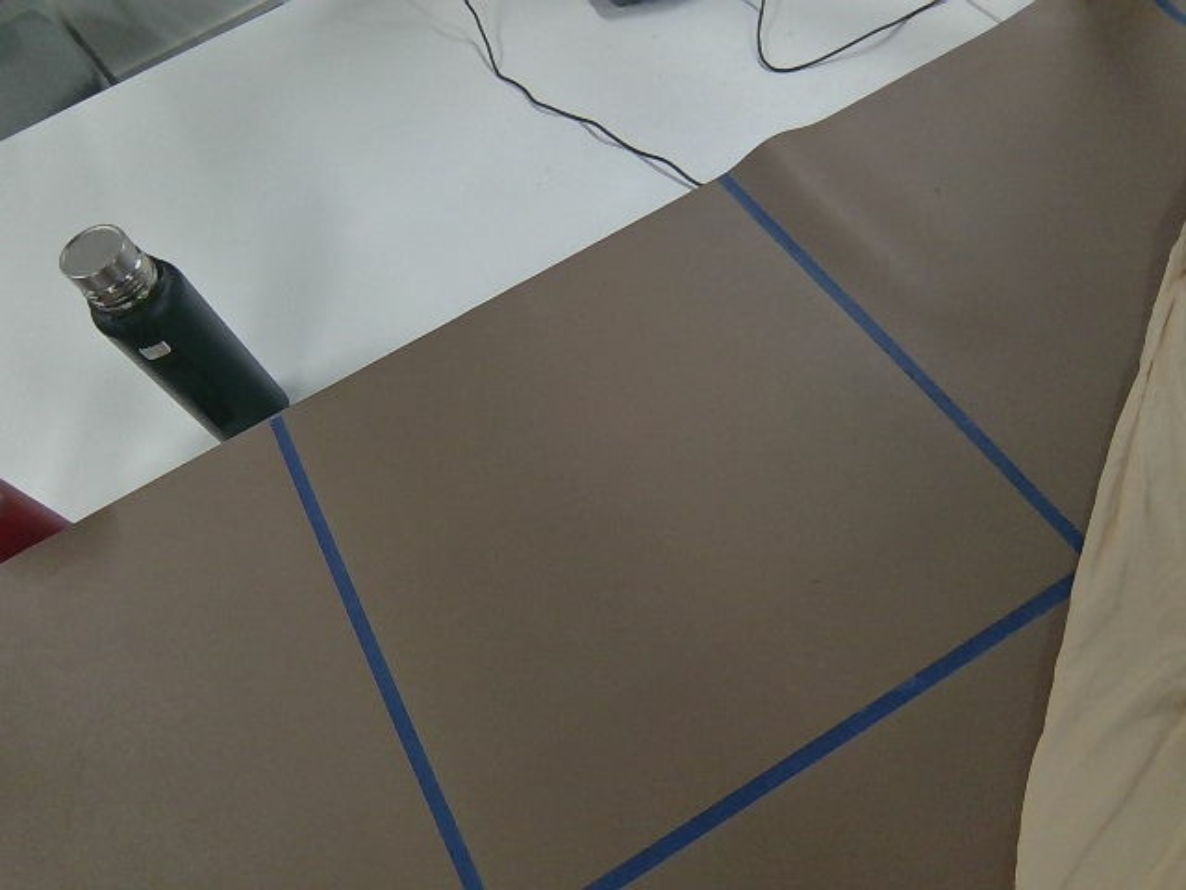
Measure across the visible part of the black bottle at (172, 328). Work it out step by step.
Physical size ≈ 6.9 cm
Endpoints: (134, 362), (205, 299)
Size in the image = sqrt((205 - 134)^2 + (362 - 299)^2) = 95 px
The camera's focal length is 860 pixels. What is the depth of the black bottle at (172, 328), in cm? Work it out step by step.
Distance = focal length * physical size / size in the image = 860 * 6.9 / 95 = 62.5 cm
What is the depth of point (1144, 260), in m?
0.602
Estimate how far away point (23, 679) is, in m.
0.579
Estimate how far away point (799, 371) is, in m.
0.601
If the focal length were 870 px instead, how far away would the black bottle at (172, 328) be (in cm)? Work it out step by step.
Distance = focal length * physical size / size in the image = 870 * 6.9 / 95 = 63.2 cm
